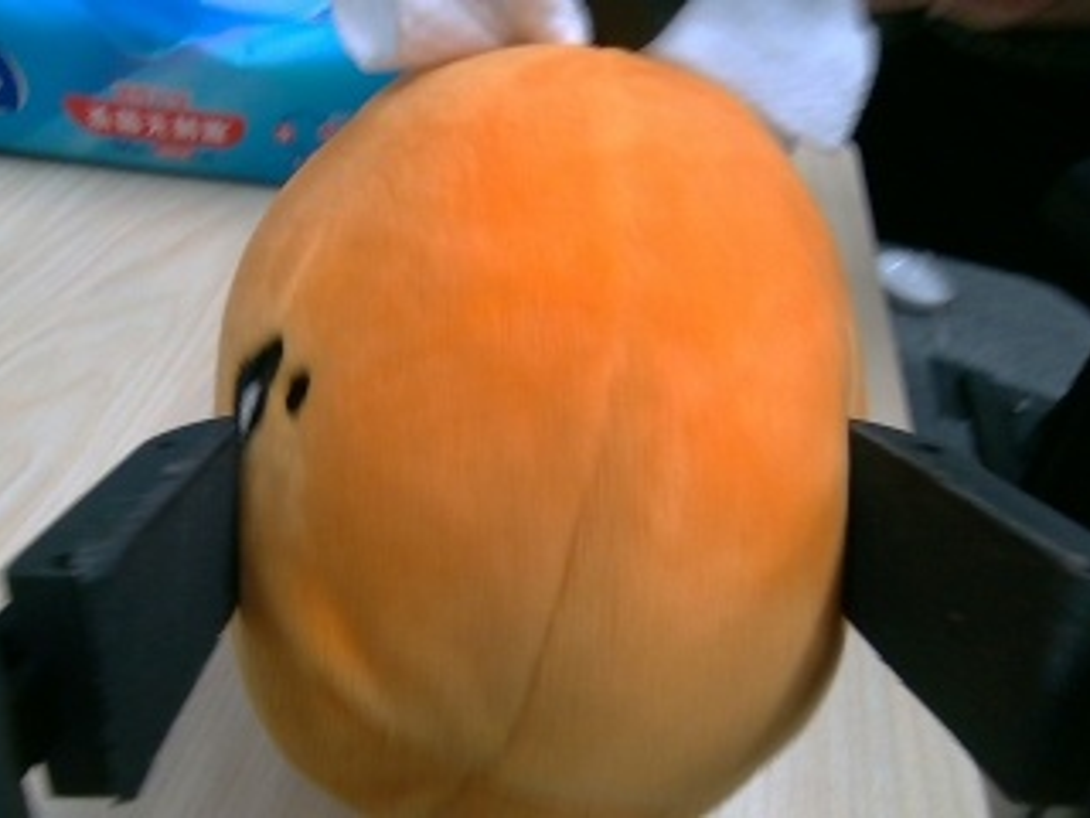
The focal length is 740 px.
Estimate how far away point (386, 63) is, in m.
0.120
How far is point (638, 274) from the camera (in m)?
0.075
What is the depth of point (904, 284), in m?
1.447
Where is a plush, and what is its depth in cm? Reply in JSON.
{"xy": [539, 369], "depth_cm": 7.1}
